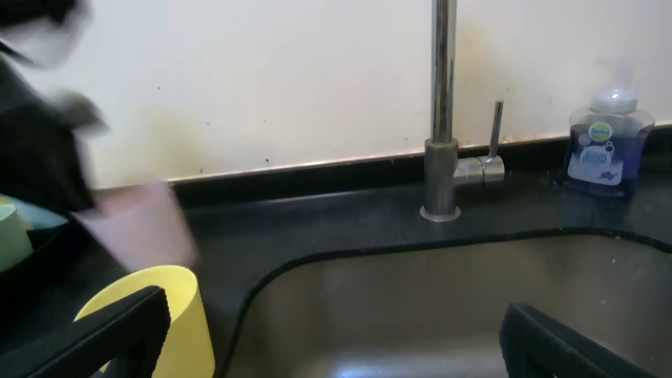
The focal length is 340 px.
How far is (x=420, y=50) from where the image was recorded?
0.43 m

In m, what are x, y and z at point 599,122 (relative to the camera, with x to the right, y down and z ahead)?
(0.302, -0.080, 0.389)

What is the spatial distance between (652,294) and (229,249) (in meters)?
0.42

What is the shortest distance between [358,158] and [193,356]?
327mm

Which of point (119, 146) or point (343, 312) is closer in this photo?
point (343, 312)

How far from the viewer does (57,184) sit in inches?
10.24

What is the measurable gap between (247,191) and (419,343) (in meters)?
0.30

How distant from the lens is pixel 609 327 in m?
0.32

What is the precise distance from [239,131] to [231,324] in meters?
0.27

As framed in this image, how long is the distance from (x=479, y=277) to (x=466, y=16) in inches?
12.09

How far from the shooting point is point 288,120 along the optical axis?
465mm

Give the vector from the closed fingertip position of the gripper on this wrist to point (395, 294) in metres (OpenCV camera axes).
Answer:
(0.063, 0.071, 0.258)

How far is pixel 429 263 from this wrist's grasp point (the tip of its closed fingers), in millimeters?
280

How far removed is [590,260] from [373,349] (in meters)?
0.24

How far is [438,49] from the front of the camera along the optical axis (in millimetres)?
342

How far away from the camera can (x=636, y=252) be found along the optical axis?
333mm

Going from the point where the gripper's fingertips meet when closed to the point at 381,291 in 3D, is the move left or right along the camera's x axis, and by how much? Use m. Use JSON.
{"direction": "right", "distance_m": 0.049}

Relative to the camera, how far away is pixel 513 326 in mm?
93

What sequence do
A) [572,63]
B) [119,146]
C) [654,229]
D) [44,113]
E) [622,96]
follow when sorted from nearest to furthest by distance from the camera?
[44,113] → [654,229] → [622,96] → [572,63] → [119,146]

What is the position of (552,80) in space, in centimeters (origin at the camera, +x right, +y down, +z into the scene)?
(28.4, -14.6, 44.3)

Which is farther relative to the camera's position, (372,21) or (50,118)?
(372,21)

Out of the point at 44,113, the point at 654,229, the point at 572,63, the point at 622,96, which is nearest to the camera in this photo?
the point at 44,113

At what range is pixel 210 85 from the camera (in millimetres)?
448

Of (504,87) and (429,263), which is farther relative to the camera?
(504,87)

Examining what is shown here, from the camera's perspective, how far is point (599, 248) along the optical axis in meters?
0.35

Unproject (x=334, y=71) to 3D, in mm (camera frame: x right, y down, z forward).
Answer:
(0, -154, 440)

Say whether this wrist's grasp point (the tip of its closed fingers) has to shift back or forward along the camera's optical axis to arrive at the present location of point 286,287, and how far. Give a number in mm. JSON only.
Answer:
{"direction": "forward", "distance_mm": 255}
